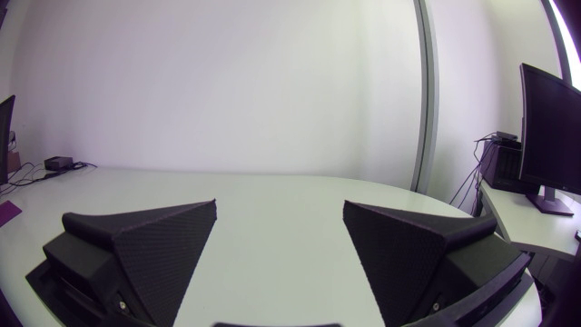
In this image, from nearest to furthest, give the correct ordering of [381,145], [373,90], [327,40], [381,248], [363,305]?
[381,248] < [363,305] < [327,40] < [373,90] < [381,145]

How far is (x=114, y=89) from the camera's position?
0.678m

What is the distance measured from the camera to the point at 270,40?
69.7 centimetres

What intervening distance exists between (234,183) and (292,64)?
1.582 feet

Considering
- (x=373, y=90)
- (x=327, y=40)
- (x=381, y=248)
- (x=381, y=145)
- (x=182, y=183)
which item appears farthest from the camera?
(x=381, y=145)

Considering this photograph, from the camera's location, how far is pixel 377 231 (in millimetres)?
76

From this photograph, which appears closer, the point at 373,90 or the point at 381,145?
the point at 373,90

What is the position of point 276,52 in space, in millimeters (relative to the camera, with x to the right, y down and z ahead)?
(-24, -376, 710)

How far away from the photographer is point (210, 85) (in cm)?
72.2

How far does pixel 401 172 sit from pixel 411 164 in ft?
0.221

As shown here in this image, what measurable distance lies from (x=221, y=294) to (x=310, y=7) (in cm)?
91.5

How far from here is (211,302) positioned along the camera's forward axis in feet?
0.711

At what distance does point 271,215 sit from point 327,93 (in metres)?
0.509

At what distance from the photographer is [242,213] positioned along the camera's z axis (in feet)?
1.609

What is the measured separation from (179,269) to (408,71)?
1.004 m

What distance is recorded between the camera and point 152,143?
0.752 metres

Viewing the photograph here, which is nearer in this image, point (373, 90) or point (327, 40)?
point (327, 40)

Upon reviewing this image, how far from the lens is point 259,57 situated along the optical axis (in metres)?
0.710

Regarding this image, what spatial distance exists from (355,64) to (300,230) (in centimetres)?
65.6

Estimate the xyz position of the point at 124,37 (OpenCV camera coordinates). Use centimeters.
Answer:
(-72.3, -52.7, 62.5)

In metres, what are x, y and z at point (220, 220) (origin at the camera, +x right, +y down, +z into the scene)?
(-0.145, 0.156, 0.447)

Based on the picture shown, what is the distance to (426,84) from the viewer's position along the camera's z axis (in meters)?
0.543
